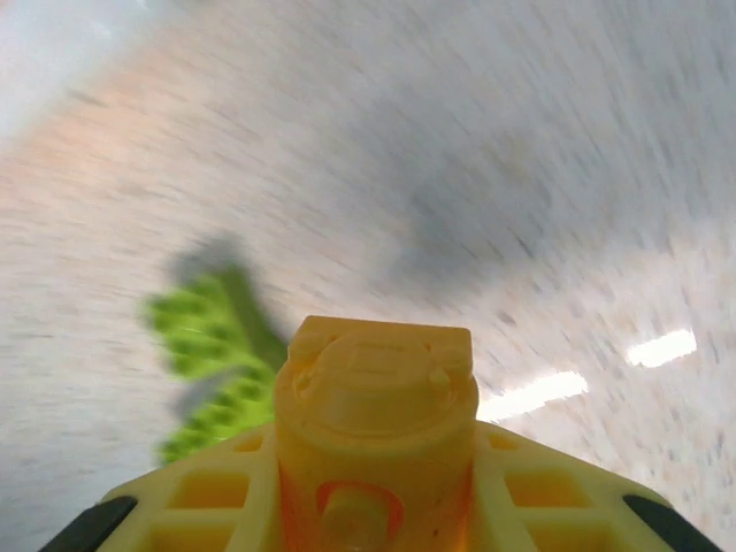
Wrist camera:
**What's the camera depth reading for the yellow-orange lego @ (380, 397)?**
Measured from the camera, the yellow-orange lego @ (380, 397) is 6.5 centimeters away.

**Along the viewing direction, how far away is the point at (515, 442)?**
The range from the camera to the point at (515, 442) is 7.9 centimeters.

**Is it more than 10 centimeters from the camera to the point at (228, 98)?**
Yes.

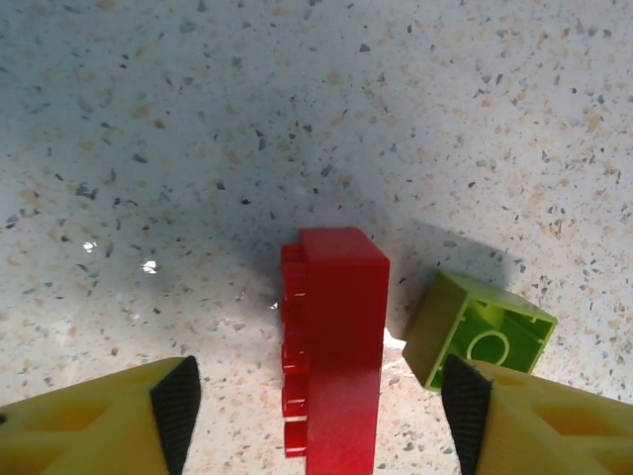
**What's the camera depth reading for the red brick @ (331, 346)?**
Measured from the camera, the red brick @ (331, 346) is 9.3 centimeters away.

**Along the viewing direction, how far away is the point at (532, 100)?**
The range from the camera to the point at (532, 100) is 11.7 centimeters.

**Is it more than 5.4 centimeters from the camera to the point at (270, 306)?**
Yes.

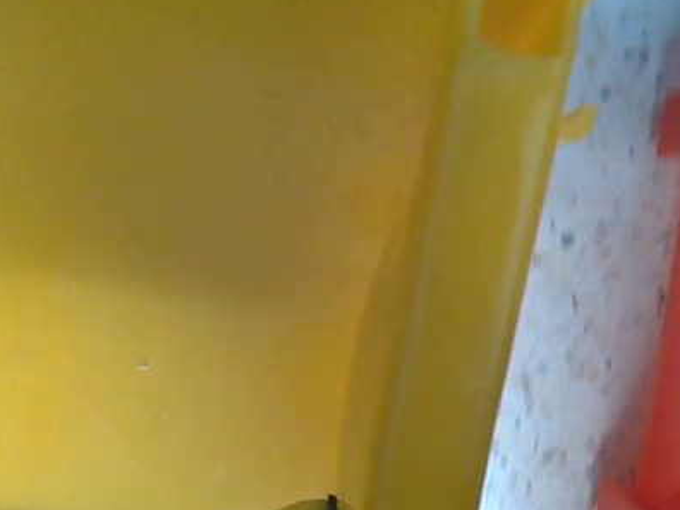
**What's the camera depth reading for the yellow bin @ (138, 227)?**
Measured from the camera, the yellow bin @ (138, 227) is 13.4 centimeters away.

**Along the viewing direction, how far away is the point at (12, 181)?**
The range from the camera to the point at (12, 181) is 13.4 centimeters.

**Is it more than 8 centimeters from the camera to the point at (677, 115)?**
Yes.

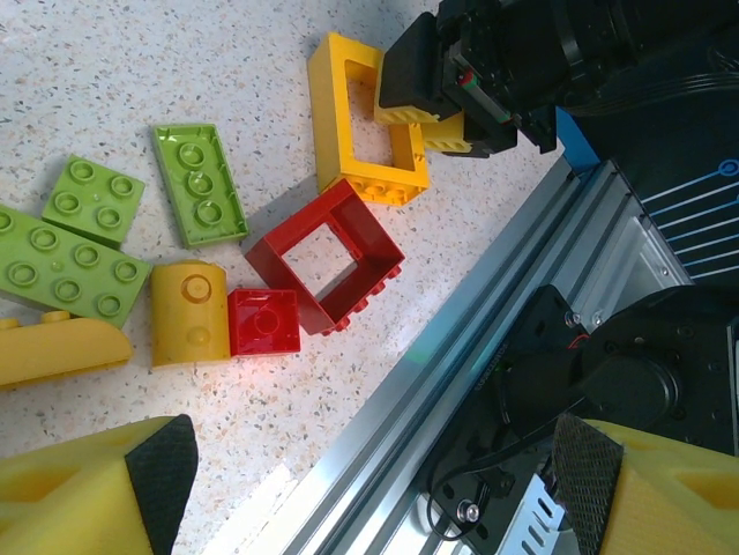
**What's the camera depth reading for the yellow frame brick @ (330, 116)?**
Measured from the camera, the yellow frame brick @ (330, 116) is 26.9 centimeters away.

**Along the viewing direction, how far away is the point at (507, 417)?**
The range from the camera to the point at (507, 417) is 29.6 centimeters.

**Is it more than 9.6 centimeters from the camera to the point at (230, 219)?**
Yes.

